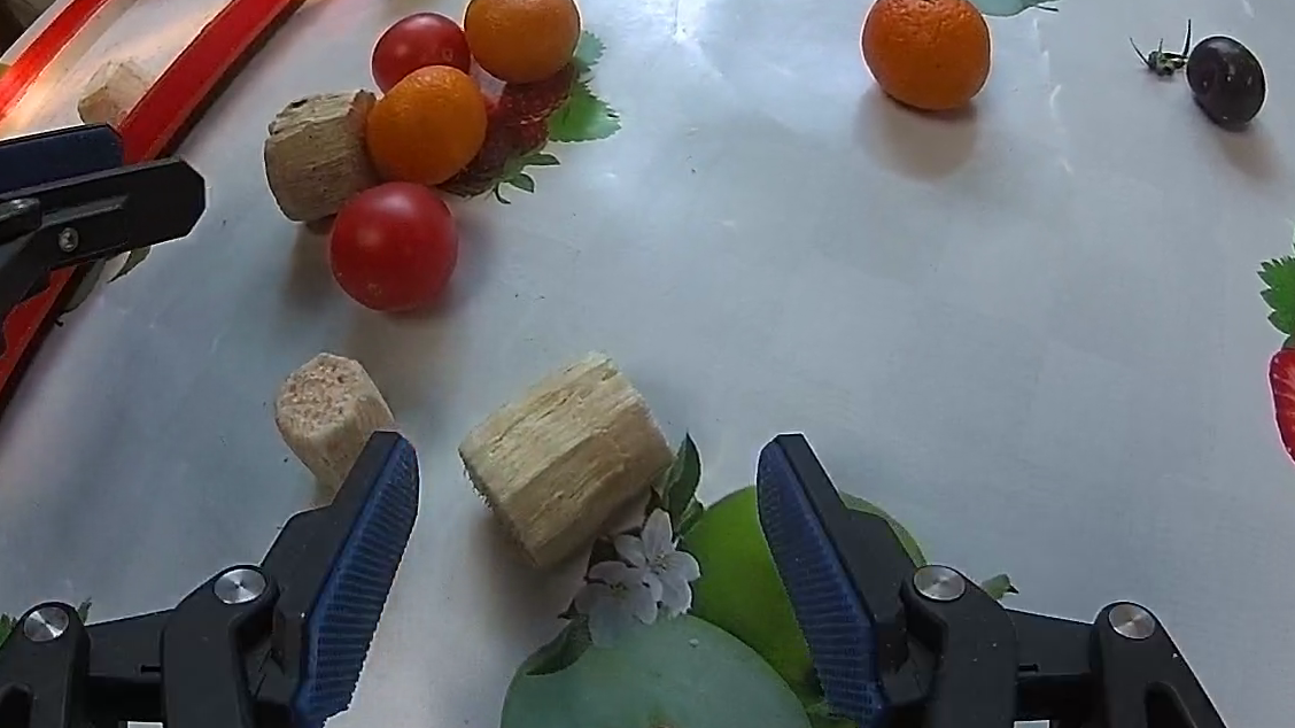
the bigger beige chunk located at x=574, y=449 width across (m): 0.033
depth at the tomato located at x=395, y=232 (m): 0.158
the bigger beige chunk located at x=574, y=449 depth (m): 0.120
